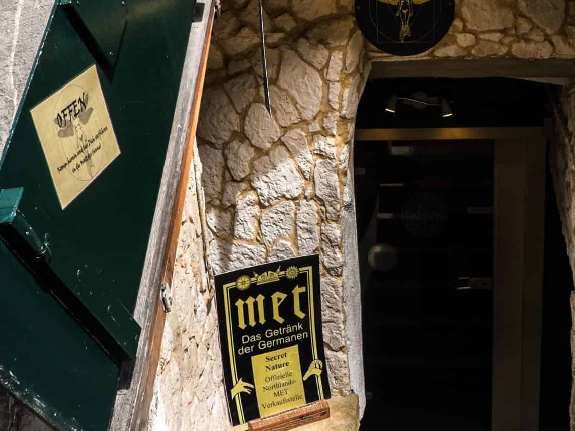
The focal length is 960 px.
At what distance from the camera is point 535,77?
5.74m

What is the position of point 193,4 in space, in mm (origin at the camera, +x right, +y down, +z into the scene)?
(-403, -917, 4210)

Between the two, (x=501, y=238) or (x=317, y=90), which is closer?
(x=317, y=90)

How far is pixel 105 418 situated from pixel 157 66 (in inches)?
53.2

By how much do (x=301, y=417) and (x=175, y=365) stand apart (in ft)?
5.54

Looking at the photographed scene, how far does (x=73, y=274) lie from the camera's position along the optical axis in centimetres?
296

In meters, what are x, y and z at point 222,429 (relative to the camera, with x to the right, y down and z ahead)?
(-0.37, 1.25, 5.83)

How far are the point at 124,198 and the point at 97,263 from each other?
0.33 m

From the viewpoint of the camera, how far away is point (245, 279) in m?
5.81

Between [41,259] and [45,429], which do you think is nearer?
[41,259]

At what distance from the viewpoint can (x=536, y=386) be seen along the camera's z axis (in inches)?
309

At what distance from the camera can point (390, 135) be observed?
7.28m

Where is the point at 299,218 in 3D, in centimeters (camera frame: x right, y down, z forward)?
(7, 1, 582)

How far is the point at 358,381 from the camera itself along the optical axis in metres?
6.22

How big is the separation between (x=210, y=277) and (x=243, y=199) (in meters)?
0.49

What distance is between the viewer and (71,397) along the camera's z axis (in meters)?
2.98

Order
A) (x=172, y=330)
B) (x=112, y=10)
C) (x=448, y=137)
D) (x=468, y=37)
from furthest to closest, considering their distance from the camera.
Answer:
(x=448, y=137) > (x=468, y=37) > (x=172, y=330) > (x=112, y=10)

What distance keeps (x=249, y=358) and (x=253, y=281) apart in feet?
1.56

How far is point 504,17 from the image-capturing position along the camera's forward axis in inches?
213

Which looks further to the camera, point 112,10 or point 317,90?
point 317,90

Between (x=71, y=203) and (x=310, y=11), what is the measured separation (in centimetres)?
279

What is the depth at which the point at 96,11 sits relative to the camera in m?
3.19

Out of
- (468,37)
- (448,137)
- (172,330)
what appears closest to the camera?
(172,330)
